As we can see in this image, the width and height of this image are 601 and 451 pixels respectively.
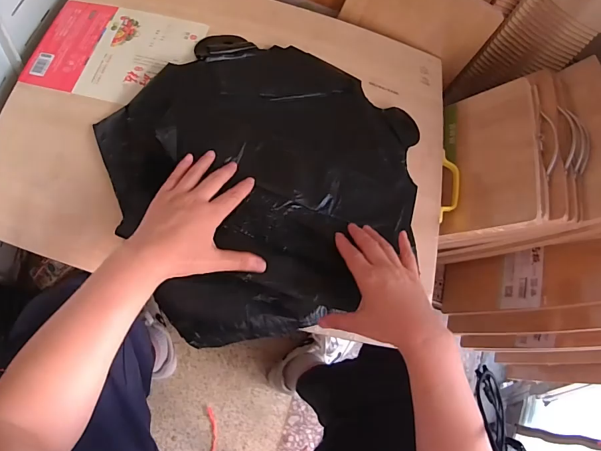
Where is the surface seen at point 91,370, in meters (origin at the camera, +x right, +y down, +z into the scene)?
(-0.183, 0.132, 0.312)

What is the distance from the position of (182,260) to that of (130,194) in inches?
5.10

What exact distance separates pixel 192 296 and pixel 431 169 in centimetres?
39.0

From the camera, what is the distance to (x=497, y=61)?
700 millimetres

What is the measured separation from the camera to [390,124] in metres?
0.600

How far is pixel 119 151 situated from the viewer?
46.5 centimetres

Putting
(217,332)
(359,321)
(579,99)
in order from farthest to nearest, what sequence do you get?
(579,99)
(217,332)
(359,321)

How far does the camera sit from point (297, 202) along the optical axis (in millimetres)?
496

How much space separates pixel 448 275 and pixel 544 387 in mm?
381

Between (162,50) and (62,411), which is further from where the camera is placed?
(162,50)

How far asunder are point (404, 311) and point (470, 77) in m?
0.591

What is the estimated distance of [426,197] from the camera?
58.0 centimetres

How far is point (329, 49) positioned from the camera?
613 millimetres

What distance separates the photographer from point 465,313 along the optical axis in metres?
0.733

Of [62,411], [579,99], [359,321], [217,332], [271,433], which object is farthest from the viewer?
[271,433]

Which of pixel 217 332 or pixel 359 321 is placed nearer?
pixel 359 321

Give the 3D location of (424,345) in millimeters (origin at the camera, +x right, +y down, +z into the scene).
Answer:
(119, 113, 364)

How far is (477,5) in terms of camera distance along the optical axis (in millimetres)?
573

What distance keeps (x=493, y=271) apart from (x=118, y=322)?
2.139 ft

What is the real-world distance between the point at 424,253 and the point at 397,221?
70 mm

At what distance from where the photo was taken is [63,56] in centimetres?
50.6

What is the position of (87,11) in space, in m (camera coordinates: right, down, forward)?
(-0.342, -0.348, 0.533)

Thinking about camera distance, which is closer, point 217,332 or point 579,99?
point 217,332
